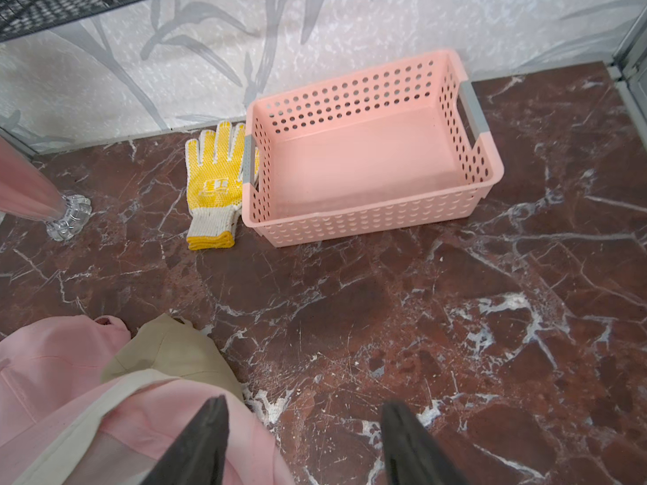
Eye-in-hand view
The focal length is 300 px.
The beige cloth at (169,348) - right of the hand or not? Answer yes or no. no
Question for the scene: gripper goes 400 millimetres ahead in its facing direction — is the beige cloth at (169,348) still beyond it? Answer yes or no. no
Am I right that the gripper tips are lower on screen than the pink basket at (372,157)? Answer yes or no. yes
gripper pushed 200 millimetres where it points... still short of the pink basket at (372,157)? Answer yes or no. yes
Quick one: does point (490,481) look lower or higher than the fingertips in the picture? lower
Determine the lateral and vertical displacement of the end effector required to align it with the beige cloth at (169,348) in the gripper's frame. 150 millimetres to the left, 159 millimetres down
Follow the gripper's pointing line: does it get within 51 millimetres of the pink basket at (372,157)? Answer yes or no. no
